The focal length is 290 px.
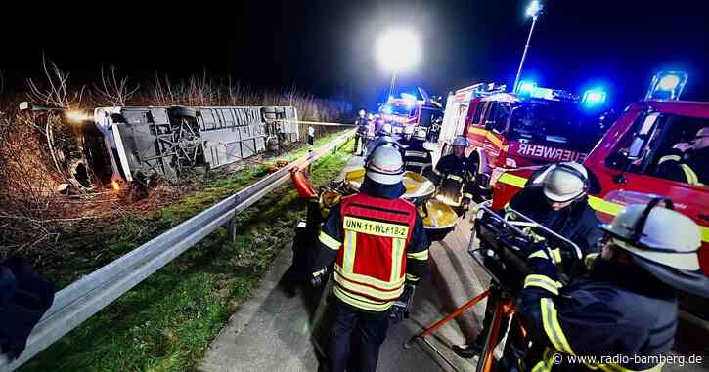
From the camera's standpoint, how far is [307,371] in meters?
2.27

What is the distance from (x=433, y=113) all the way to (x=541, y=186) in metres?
14.1

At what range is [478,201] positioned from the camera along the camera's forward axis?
7.13 m

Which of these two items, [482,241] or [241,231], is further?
[241,231]

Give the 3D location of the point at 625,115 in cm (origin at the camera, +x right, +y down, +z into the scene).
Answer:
(335, -87, 365)

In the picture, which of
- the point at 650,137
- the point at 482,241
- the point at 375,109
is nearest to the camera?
the point at 482,241

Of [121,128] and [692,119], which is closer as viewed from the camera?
[692,119]

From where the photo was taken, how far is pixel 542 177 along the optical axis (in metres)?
2.95

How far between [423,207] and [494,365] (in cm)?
164

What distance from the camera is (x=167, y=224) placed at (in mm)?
4180

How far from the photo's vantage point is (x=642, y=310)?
4.13 ft

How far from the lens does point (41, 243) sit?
323 centimetres

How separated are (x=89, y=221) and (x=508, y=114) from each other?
7.95 m

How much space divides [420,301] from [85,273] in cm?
343

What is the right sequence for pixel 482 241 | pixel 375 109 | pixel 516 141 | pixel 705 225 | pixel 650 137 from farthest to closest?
pixel 375 109 > pixel 516 141 > pixel 650 137 > pixel 705 225 > pixel 482 241

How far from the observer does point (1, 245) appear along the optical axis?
298cm

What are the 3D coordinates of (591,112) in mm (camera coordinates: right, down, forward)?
(5022, -1556, 6250)

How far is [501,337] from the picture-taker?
2.47 meters

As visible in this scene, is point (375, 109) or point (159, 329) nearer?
point (159, 329)

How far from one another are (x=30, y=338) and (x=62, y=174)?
11.2 ft

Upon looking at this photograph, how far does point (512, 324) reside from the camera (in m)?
2.20

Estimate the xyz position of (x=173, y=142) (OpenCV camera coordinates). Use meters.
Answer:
(-3.64, -0.88, 5.92)

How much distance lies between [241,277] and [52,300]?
195cm
